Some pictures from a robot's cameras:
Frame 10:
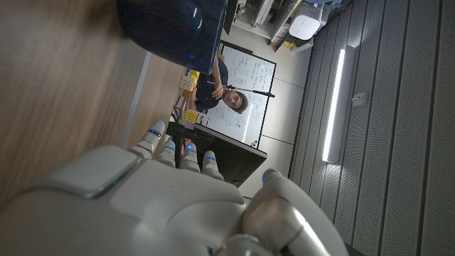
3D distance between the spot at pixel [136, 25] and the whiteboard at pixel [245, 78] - 1.92 meters
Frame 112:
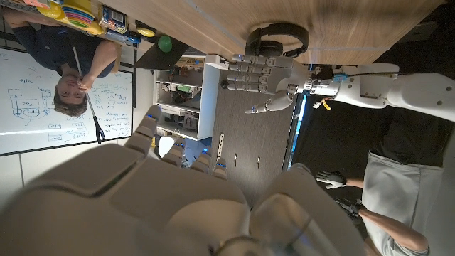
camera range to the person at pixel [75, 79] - 1.17 meters
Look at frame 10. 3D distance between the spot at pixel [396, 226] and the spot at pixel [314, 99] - 1.49 meters
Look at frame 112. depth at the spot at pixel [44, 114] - 1.37 meters
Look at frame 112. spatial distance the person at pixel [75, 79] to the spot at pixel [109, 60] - 0.34 meters
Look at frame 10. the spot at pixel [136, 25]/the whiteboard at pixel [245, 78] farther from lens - the whiteboard at pixel [245, 78]
